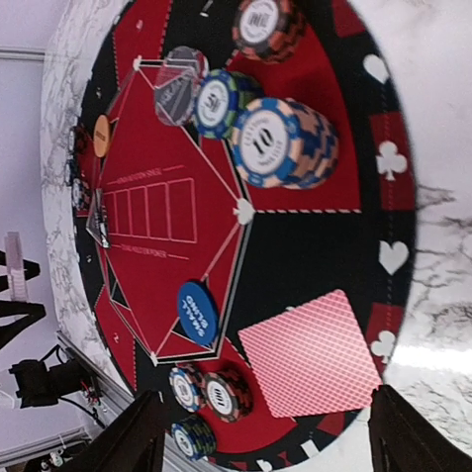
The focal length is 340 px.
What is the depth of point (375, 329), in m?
0.15
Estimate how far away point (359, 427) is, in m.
0.16
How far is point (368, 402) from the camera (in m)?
0.15
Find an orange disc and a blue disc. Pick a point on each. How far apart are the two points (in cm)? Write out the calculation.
Orange disc: at (104, 128), depth: about 33.8 cm
Blue disc: at (198, 314), depth: about 24.0 cm
Gap in the image plane: about 21.8 cm
Depth gap = 33.8 - 24.0 = 9.8 cm
Straight-line distance = sqrt(gap in the image plane^2 + depth gap^2) = sqrt(21.8^2 + 9.8^2) = 23.9 cm
